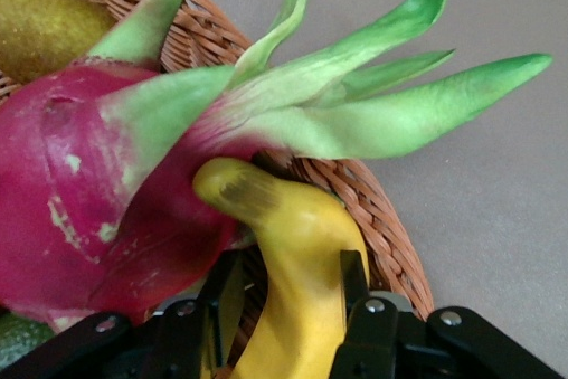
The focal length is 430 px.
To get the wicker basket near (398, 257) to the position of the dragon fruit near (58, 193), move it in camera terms 114 millimetres to the left, 31 millimetres up and 42 millimetres back.
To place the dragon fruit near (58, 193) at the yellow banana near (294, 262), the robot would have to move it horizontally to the right in the image.
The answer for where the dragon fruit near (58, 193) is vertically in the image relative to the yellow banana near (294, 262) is up.
